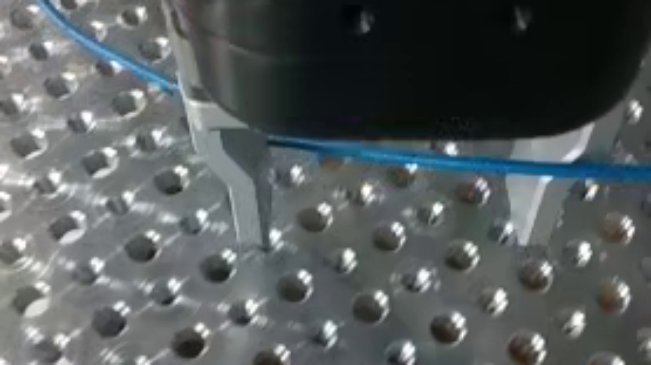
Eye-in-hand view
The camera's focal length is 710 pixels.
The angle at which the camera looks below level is 61°.
